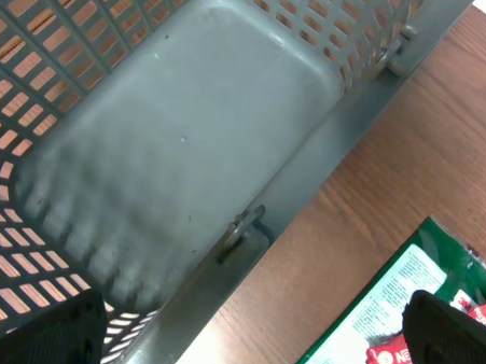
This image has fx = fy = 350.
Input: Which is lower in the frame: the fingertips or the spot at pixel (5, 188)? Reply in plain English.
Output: In the frame, the fingertips appear lower than the spot at pixel (5, 188).
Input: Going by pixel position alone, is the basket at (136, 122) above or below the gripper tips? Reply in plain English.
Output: The basket at (136, 122) appears above the gripper tips in the picture.
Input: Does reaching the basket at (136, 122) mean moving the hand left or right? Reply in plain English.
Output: To line up with the basket at (136, 122), the gripper must shift left.
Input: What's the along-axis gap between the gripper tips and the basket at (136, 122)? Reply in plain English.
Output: Depth-wise, along the approach, the basket at (136, 122) lies in front of the fingers by 13.6 inches.
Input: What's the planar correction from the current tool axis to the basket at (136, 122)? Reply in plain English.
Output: To center the basket at (136, 122) on the tool axis, the gripper moves 5.5 inches left and 1.8 inches down.
